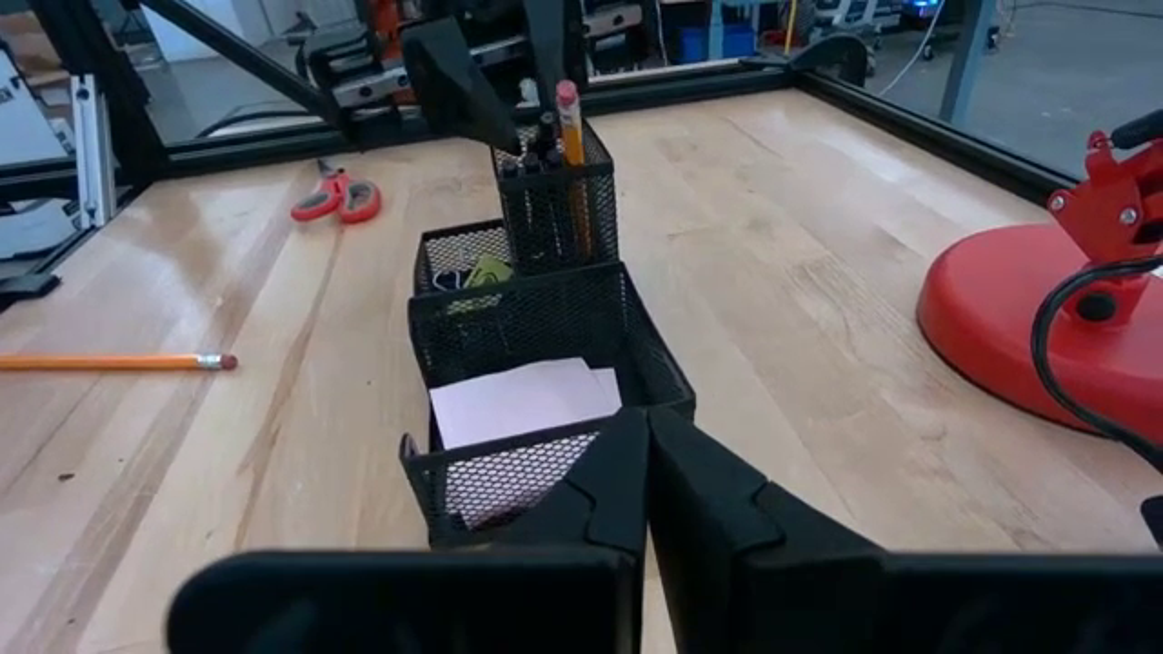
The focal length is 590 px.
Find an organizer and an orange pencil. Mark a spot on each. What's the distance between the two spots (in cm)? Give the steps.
Organizer: pixel (547, 198), depth ≈ 25.8 cm
Orange pencil: pixel (13, 362), depth ≈ 34.3 cm
Offset across the image ≈ 32.8 cm
Depth offset = 34.3 − 25.8 = 8.5 cm
Straight-line distance = √(offset across the image² + depth offset²) = √(32.8² + 8.5²) = 33.9 cm
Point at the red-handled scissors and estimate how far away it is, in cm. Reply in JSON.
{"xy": [346, 197], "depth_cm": 49.6}
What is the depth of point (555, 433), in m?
0.198
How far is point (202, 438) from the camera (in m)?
0.282
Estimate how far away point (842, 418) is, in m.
0.257
